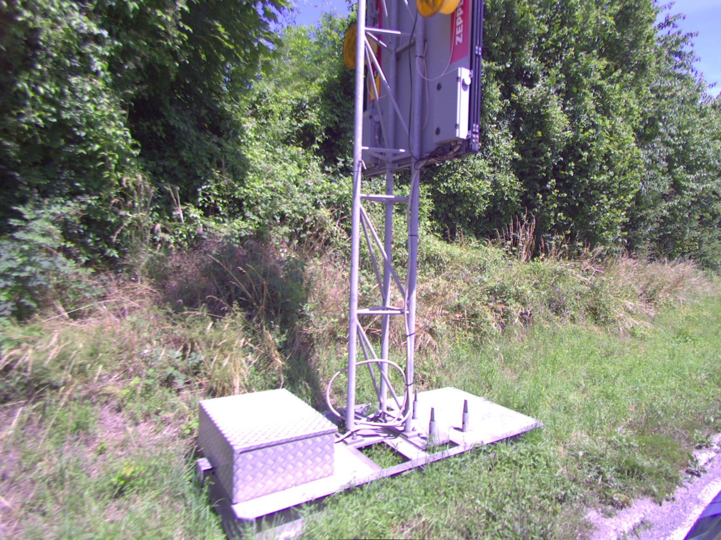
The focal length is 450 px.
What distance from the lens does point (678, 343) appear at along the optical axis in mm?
7718

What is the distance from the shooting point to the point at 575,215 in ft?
31.0

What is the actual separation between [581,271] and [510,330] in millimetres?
3578

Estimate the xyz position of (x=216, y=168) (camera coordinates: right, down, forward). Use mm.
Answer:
(-1894, -1290, 6003)

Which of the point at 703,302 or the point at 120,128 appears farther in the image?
the point at 703,302

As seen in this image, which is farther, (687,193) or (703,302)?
(687,193)

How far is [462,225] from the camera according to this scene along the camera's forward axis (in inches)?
340

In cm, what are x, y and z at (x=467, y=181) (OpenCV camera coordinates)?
(200, -160, 824)

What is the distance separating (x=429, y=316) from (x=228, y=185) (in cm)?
308

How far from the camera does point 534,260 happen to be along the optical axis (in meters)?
8.88

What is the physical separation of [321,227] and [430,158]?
2.88 m

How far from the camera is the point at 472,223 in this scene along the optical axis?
912 centimetres

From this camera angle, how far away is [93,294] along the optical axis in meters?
4.58

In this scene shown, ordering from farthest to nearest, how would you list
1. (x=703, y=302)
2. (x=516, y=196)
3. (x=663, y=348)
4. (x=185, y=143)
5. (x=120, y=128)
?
(x=703, y=302), (x=516, y=196), (x=663, y=348), (x=185, y=143), (x=120, y=128)

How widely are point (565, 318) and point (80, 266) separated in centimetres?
743

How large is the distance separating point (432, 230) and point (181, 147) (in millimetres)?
4733

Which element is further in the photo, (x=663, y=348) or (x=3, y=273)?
(x=663, y=348)

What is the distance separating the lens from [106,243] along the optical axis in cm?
471

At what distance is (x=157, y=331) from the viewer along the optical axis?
4.30 metres

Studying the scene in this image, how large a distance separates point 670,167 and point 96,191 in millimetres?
14707

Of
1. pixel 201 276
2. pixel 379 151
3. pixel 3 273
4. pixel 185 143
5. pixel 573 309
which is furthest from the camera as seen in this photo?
pixel 573 309

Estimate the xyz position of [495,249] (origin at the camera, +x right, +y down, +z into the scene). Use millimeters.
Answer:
(2666, -402, 8738)

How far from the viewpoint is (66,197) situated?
4525mm
